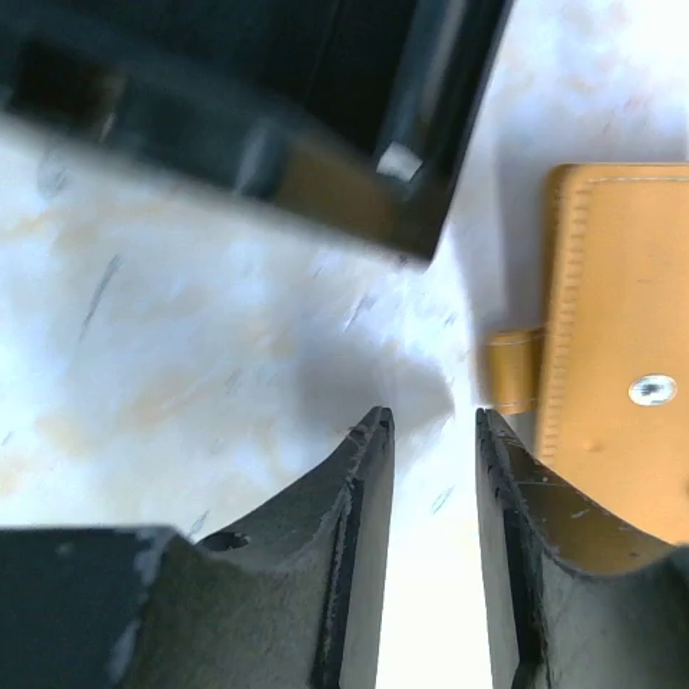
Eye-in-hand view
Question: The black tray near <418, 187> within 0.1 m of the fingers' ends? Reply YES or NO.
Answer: YES

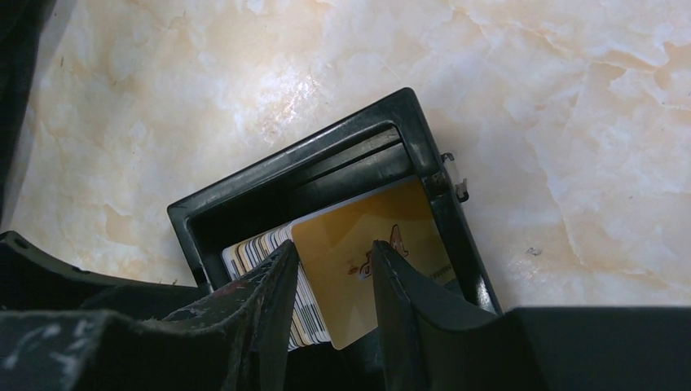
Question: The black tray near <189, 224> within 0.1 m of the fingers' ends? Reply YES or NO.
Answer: YES

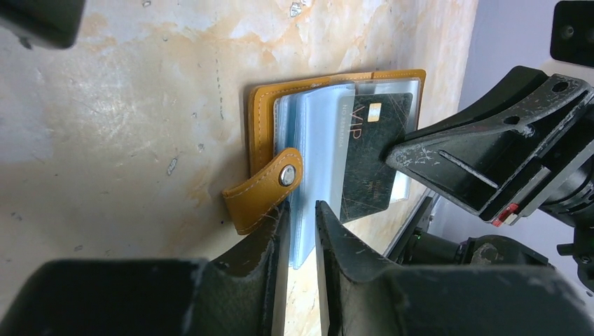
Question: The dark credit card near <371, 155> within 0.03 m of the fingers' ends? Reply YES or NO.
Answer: NO

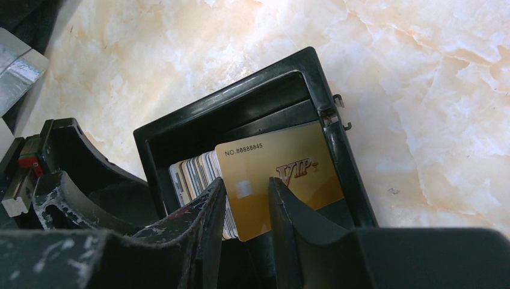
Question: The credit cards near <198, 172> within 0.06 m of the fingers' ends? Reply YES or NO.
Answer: YES

